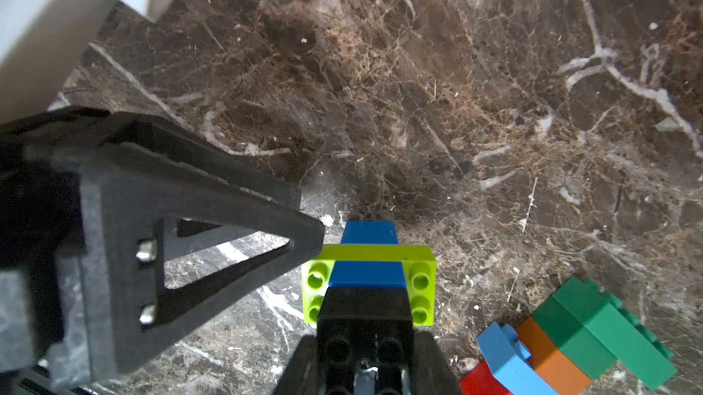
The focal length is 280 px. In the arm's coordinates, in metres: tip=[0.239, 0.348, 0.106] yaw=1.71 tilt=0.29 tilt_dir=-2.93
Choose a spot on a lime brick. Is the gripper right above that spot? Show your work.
Lime brick: at (374, 253)
Spot straight below the gripper: (368, 348)
Offset right in the image ≈ 0.002 m
Offset up in the image ≈ 0.014 m
Image right, in the arm's axes = (cos(yaw), sin(yaw)) = (cos(1.71), sin(1.71)) = (-0.139, 0.990)
Image up, in the arm's axes = (-sin(yaw), cos(yaw)) = (-0.990, -0.139)
Move = offset right × image right + offset up × image up = 0.002 × (-0.139, 0.990) + 0.014 × (-0.990, -0.139) = (-0.014, 0.000) m
Goal = tip + move = (0.239, 0.348) + (-0.014, 0.000) = (0.225, 0.348) m
Length of the move = √((-0.014)² + 0.000²) = 0.014 m
Lined up (within 0.02 m)? 0.014 < 0.02, so yes
